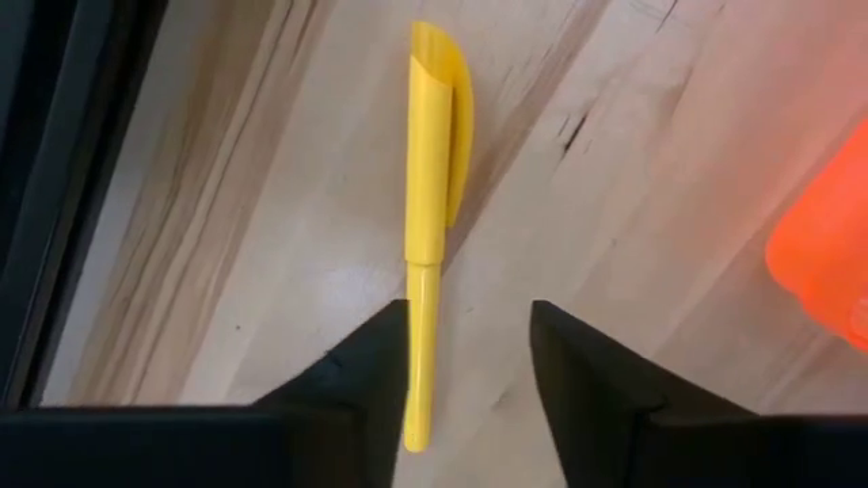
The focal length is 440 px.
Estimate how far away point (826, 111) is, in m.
0.13
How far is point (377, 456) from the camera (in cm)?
7.2
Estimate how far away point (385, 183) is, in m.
0.13
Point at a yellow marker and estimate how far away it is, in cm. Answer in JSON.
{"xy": [441, 92], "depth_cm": 11.4}
